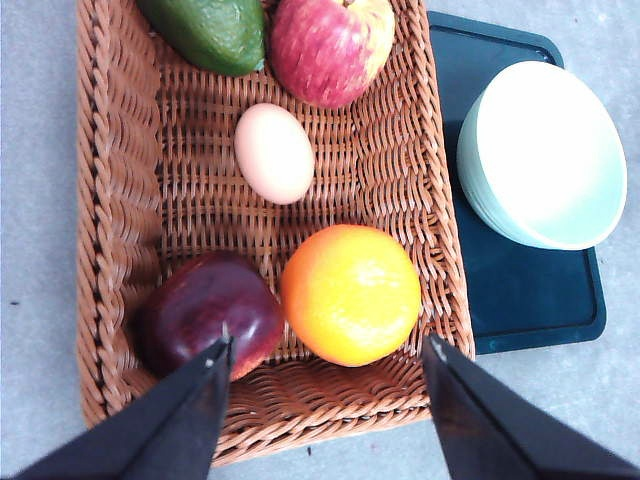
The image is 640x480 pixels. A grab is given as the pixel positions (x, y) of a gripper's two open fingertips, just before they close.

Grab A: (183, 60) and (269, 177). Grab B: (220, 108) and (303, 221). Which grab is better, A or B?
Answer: B

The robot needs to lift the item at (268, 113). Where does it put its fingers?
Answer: [[213, 161], [316, 166]]

